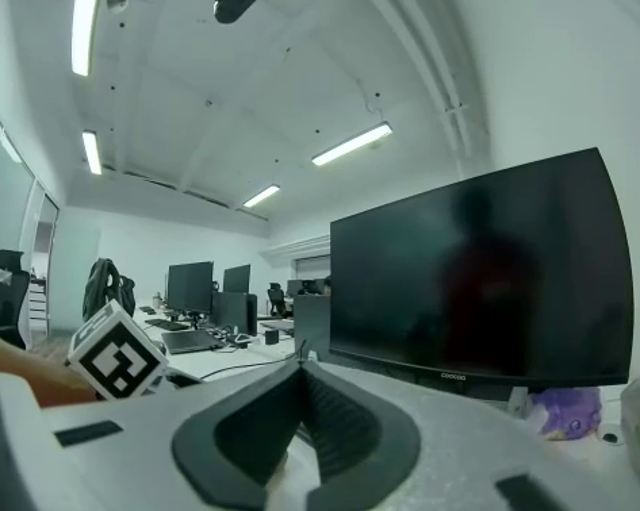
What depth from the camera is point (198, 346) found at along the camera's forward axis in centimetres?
76.3

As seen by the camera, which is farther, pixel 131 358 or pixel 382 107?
pixel 382 107

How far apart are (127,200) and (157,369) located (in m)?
5.18

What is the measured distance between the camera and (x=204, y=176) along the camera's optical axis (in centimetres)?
386.8

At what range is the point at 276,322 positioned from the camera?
1508 mm

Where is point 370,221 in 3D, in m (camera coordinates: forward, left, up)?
(0.485, -0.121, 0.083)

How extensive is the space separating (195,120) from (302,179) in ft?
7.37

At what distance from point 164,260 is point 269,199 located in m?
2.90

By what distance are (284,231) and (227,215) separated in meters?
1.57

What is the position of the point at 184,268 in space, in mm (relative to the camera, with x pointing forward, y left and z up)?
(1370, 1036, -94)

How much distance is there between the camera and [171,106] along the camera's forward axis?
6.606 feet

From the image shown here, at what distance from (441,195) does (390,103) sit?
106.60 inches

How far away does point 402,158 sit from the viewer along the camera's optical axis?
316.5cm

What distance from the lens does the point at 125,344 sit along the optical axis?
0.398 ft

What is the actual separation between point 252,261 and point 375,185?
362.3cm

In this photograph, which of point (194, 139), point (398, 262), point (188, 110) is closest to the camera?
point (398, 262)

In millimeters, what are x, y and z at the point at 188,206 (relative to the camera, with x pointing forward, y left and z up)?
(4246, 3111, 1213)

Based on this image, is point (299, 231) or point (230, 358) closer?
point (230, 358)

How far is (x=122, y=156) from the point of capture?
8.774 ft

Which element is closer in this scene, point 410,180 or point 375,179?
point 410,180

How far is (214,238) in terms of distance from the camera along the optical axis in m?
4.64

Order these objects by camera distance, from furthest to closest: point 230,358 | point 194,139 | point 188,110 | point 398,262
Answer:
1. point 194,139
2. point 188,110
3. point 230,358
4. point 398,262

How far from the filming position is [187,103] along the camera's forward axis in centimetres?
204.7
